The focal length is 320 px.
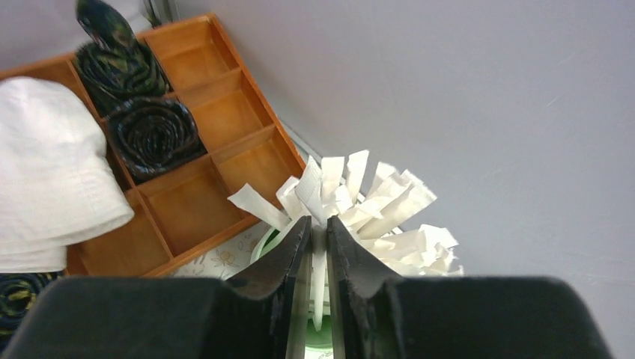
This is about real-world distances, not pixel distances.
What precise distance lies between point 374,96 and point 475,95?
0.332ft

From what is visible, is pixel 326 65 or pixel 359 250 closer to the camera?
pixel 359 250

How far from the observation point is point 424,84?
27.7 centimetres

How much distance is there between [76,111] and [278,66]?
21.3 cm

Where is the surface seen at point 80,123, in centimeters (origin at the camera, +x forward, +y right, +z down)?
(29.9, -22.4, -5.6)

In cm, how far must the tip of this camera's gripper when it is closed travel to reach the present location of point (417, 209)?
8.2

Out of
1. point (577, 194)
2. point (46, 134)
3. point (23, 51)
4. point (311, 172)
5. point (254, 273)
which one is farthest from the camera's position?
point (23, 51)

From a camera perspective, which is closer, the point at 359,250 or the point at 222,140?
the point at 359,250

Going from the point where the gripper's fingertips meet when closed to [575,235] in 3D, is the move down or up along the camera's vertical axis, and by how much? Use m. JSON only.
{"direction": "down", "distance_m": 0.028}

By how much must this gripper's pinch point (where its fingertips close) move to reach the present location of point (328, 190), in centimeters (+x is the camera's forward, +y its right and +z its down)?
(5.2, 0.6, -1.4)

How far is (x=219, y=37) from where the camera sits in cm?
41.1

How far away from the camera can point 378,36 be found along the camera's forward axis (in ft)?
0.886

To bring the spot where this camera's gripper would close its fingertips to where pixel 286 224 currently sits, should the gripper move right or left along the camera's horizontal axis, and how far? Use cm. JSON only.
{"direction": "left", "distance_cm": 2.1}

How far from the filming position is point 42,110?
0.958ft

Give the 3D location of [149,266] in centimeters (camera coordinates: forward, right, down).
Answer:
(35.2, -18.8, 9.1)

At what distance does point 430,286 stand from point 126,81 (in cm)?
39.2

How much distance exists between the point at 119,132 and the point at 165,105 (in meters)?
0.052

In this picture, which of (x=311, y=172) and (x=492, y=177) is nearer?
(x=311, y=172)

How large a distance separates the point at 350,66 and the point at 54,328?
1.044 ft

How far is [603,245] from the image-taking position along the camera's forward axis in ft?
0.908

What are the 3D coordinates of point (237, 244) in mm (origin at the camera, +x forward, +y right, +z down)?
(387, -100, 74)

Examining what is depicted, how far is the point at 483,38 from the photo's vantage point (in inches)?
8.57

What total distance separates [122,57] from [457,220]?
0.413 m

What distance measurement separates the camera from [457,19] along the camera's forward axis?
0.721 ft

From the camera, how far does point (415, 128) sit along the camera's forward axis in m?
0.320

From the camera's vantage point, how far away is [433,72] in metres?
0.261

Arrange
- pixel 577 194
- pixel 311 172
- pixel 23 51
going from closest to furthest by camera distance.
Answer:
pixel 311 172
pixel 577 194
pixel 23 51
